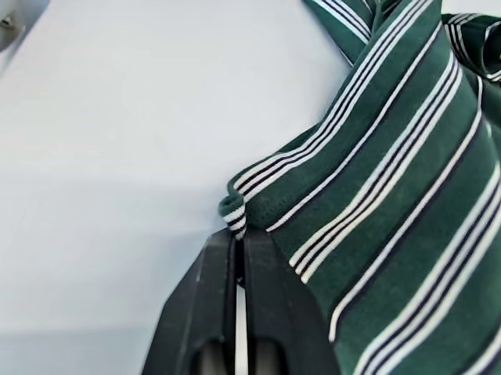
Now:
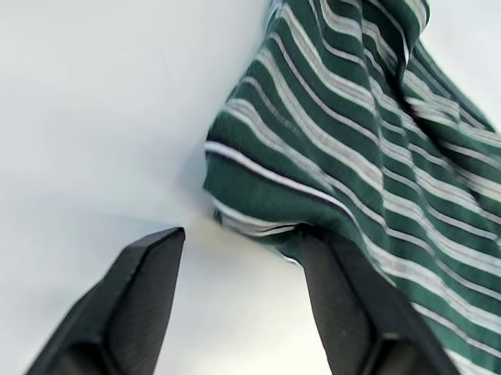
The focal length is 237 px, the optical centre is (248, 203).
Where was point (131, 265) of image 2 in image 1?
on the gripper
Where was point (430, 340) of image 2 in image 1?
on the gripper
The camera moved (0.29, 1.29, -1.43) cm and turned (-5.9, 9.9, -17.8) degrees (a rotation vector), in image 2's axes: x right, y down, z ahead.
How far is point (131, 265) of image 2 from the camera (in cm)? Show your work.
Same point in image 1: it moves with the camera, so can't triangulate
Estimated depth ~ 6.5 cm
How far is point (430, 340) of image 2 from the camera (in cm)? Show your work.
Same point in image 1: it moves with the camera, so can't triangulate
Estimated depth ~ 4.9 cm
